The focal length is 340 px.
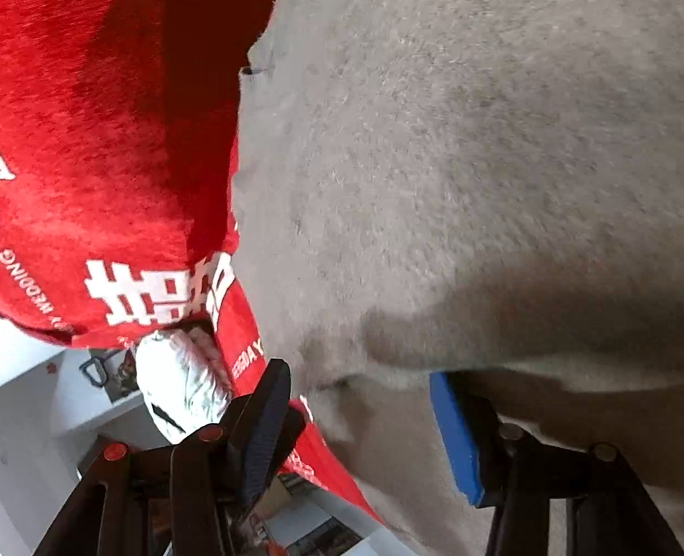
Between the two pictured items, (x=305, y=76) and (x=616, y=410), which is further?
(x=305, y=76)

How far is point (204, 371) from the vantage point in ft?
2.454

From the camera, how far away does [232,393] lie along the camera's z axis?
0.774 m

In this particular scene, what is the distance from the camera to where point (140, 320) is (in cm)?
68.2

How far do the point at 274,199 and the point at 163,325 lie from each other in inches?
27.57

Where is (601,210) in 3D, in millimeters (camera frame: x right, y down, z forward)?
(53, -14, 54)

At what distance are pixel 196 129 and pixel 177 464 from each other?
25.1 centimetres

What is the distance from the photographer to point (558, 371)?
0.073m

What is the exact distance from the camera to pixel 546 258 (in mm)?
69

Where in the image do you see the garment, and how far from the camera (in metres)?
[533,127], 0.061 metres

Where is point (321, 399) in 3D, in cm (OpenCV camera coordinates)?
(-1.5, 8.3, 22.4)

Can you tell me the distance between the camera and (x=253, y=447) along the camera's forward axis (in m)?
0.084

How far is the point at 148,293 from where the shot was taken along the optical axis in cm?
55.6

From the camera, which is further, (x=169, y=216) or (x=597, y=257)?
(x=169, y=216)

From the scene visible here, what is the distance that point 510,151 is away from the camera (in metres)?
0.068

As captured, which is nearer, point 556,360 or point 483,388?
point 556,360

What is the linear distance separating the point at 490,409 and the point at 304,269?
124 millimetres

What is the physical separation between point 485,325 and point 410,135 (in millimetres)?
59

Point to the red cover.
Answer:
(65, 99)
